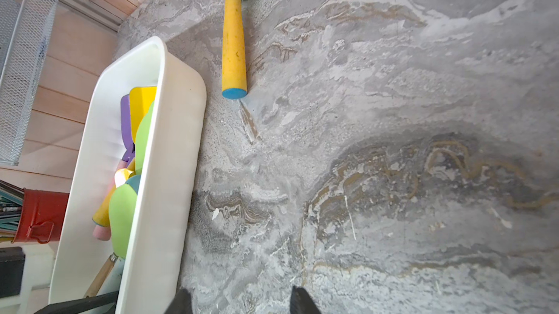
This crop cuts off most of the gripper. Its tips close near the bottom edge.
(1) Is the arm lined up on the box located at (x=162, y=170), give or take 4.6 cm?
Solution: no
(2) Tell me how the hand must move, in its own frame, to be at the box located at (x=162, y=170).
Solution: left: 3.1 in / down: 1.2 in / forward: 5.9 in
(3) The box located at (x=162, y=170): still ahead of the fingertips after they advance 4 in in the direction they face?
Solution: yes
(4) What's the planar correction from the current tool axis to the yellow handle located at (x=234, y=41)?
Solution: left: 0.4 in / up: 2.9 in
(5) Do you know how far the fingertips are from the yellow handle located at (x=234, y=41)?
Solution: 8.7 in
